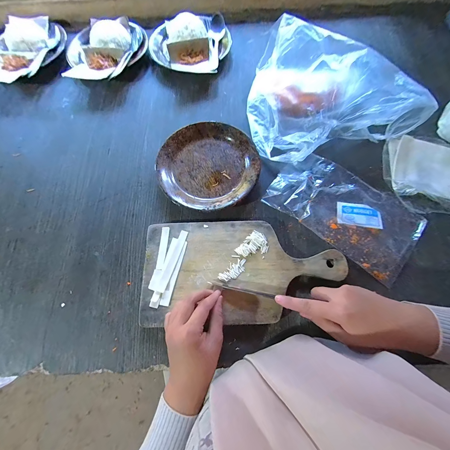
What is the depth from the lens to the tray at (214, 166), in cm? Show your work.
Edge pixels: (155, 166), (261, 166)
Physical size across the line of sight ≈ 19.7 cm
Size in the image = 261 - 155 = 106 px
Focal length ≈ 210 px
Depth = focal length · physical size / size in the image = 210 · 19.7 / 106 = 39.0 cm
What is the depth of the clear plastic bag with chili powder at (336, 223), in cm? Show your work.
Edge pixels: (284, 167), (410, 254)
Physical size across the line of sight ≈ 26.4 cm
Size in the image = √((410 - 284)² + (254 - 167)²) = 153 px
Depth = focal length · physical size / size in the image = 210 · 26.4 / 153 = 36.2 cm
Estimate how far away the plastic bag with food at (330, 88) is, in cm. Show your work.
Edge pixels: (246, 103), (438, 103)
Physical size across the line of sight ≈ 36.2 cm
Size in the image = 438 - 246 = 192 px
Depth = focal length · physical size / size in the image = 210 · 36.2 / 192 = 39.6 cm
